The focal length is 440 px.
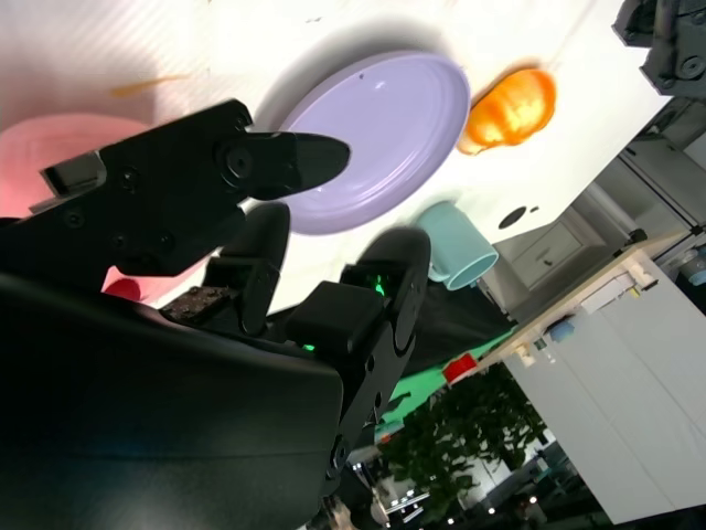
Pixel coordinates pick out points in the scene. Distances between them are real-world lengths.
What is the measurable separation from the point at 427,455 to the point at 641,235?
3416 mm

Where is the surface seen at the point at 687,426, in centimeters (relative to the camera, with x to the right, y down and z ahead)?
(160.4, 76.6, 207.7)

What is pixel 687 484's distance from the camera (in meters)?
2.163

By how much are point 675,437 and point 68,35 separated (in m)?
2.761

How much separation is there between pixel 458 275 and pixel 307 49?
0.356 metres

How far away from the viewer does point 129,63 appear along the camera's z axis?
0.234 meters

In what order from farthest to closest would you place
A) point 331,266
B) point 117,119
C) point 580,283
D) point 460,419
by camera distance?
point 460,419 > point 580,283 > point 331,266 > point 117,119

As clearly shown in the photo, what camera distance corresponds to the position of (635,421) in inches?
88.72

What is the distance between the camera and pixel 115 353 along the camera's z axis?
5.5cm

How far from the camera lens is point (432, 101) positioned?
0.376m

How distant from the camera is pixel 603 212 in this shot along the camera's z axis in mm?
2086

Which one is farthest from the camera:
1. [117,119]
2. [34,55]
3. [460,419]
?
[460,419]

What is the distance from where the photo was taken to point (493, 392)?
15.456 feet

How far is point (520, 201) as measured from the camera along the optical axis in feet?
2.356

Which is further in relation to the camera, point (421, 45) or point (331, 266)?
point (331, 266)

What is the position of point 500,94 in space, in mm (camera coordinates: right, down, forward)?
(135, -162, 404)

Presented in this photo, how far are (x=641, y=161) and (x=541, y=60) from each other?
2.234 meters

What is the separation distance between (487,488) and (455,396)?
3.165 feet

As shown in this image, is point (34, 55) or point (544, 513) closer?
point (34, 55)

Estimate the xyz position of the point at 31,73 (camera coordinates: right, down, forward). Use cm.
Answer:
(-16.1, -9.7, 21.4)

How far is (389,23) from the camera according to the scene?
0.982ft

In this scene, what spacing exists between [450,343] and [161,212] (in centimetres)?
109.1

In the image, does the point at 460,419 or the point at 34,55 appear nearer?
the point at 34,55
